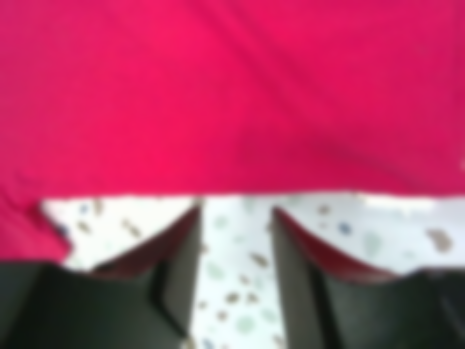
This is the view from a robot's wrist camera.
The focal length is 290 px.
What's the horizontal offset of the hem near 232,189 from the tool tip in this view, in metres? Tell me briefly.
Looks like 0.003 m left.
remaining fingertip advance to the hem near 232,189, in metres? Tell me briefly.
It's 0.058 m.
